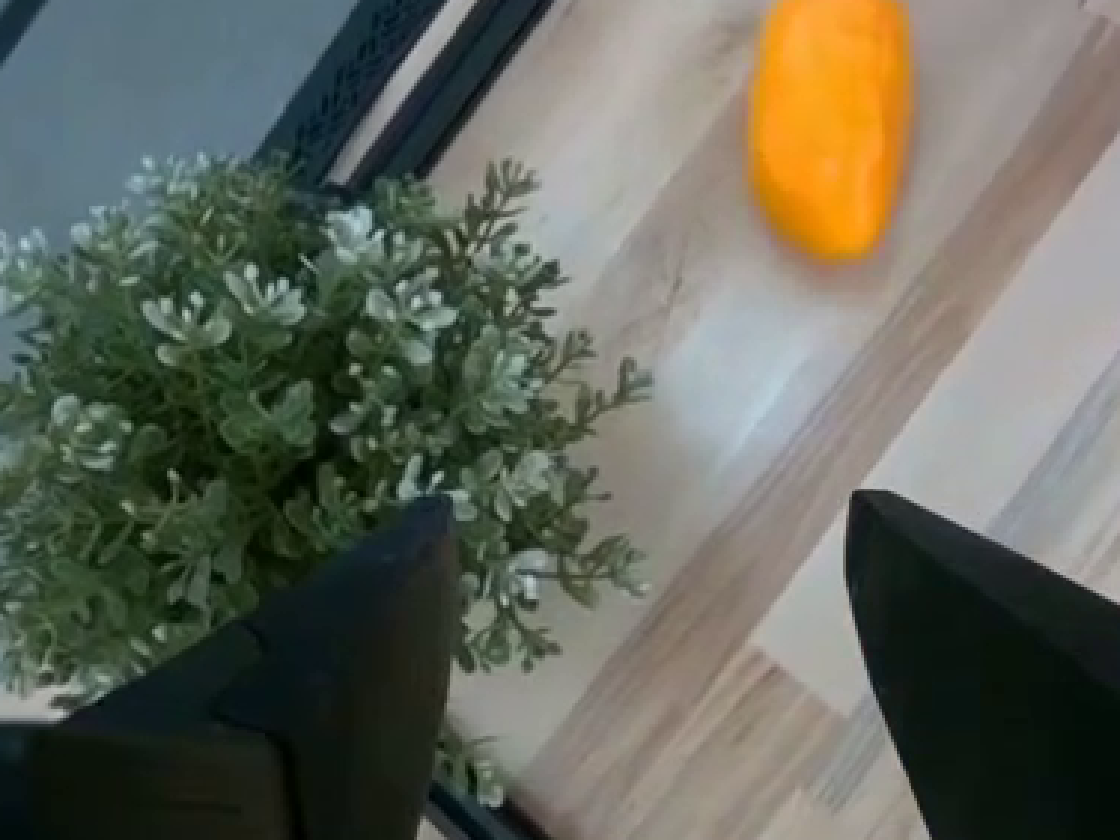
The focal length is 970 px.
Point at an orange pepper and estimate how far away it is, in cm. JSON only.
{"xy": [832, 90], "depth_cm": 33.8}
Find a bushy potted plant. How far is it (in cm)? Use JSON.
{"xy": [290, 364], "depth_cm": 22.0}
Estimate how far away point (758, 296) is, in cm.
38.2
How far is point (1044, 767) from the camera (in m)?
0.070
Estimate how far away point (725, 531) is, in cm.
36.9
